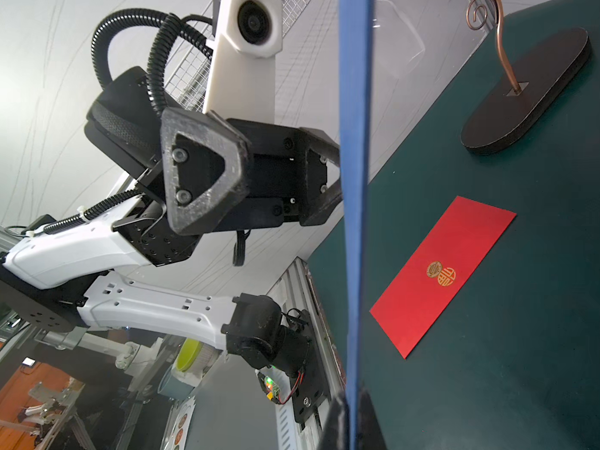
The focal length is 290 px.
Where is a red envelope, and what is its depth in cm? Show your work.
Position in the image: (456, 245)
Edge pixels: (387, 335), (487, 205)
Apparent size = sqrt((487 - 387)^2 + (335 - 205)^2) = 164 px
Actual size: about 20.3 cm
Distance from the camera = focal length * actual size / apparent size = 290 * 20.3 / 164 = 35.9 cm
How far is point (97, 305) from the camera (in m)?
0.35
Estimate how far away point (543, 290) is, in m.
0.27
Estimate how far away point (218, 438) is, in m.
0.58
